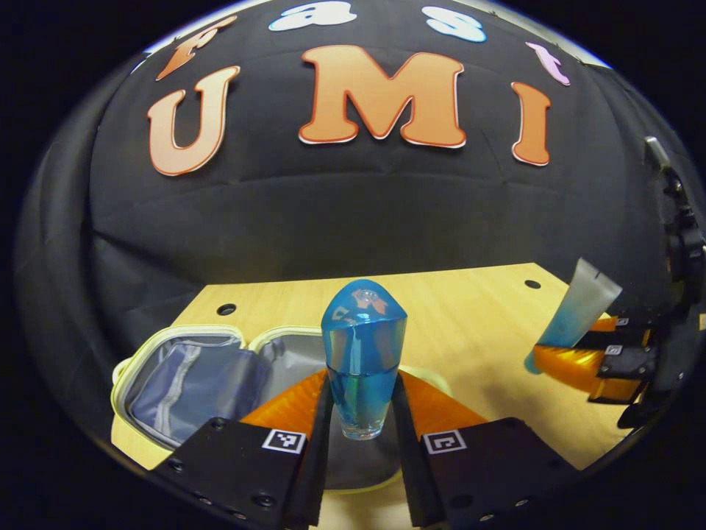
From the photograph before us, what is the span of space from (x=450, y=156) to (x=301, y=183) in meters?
0.37

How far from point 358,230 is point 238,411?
0.52m

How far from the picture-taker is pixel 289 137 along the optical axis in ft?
1.48

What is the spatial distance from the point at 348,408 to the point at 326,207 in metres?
0.52

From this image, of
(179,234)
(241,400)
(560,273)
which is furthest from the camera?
(560,273)

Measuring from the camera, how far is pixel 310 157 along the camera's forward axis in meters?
0.49

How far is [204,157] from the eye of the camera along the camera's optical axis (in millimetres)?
441

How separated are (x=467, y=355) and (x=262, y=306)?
497mm

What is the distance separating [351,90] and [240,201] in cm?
40.6

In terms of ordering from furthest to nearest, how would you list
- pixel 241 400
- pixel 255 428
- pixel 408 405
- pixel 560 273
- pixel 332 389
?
pixel 560 273 → pixel 241 400 → pixel 332 389 → pixel 408 405 → pixel 255 428

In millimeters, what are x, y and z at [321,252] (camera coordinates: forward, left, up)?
(635, 85, 40)

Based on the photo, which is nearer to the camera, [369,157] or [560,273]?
[369,157]

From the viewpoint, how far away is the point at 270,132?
0.44m

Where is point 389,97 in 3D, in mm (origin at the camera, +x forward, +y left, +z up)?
(406, -77, 435)

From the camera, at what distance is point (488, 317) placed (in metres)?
0.47

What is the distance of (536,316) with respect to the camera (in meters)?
0.45

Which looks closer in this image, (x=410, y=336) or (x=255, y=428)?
(x=255, y=428)

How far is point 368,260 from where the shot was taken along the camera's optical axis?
0.66 m

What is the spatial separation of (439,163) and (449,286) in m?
0.38

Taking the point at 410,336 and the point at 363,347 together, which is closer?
the point at 363,347

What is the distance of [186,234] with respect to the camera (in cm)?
55.9

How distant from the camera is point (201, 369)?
1.005 ft

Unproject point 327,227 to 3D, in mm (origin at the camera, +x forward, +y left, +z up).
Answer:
(594, 65, 110)
